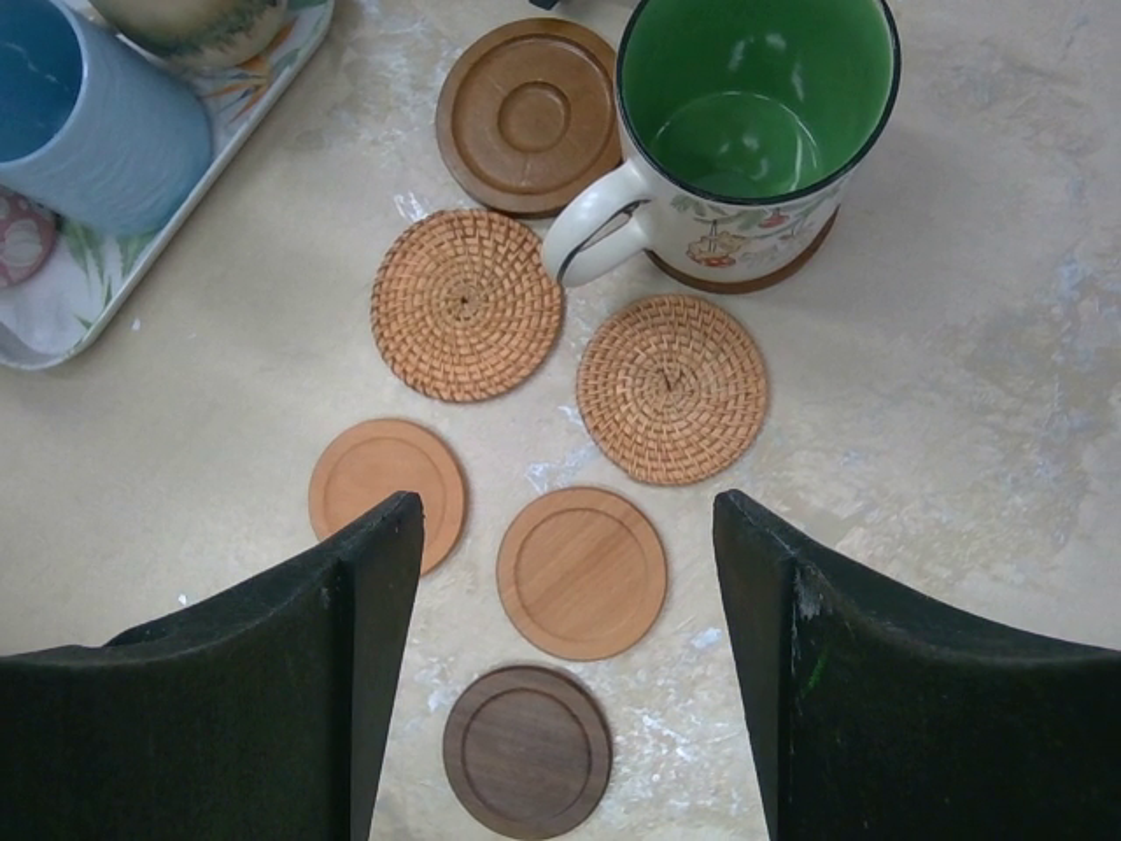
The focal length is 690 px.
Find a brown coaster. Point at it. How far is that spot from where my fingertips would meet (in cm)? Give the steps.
Where the fingertips would meet: pixel (566, 503), depth ≈ 15.0 cm
Brown coaster: pixel (465, 307), depth ≈ 37.6 cm
Ahead = object depth - fingertip depth = 37.6 - 15.0 = 22.6 cm
Right of the fingertips ≈ -5.7 cm
Down from the fingertips ≈ -8.2 cm
Total distance = √(ahead² + right² + down²) = √(22.6² + (-5.7)² + (-8.2)²) = 24.7 cm
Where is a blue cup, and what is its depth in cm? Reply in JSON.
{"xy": [102, 135], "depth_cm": 33.1}
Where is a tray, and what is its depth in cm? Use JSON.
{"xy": [53, 316], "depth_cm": 41.0}
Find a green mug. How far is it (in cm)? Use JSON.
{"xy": [754, 100], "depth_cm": 33.6}
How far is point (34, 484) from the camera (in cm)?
41.1
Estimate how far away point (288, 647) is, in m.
0.08
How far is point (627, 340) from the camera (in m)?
0.36
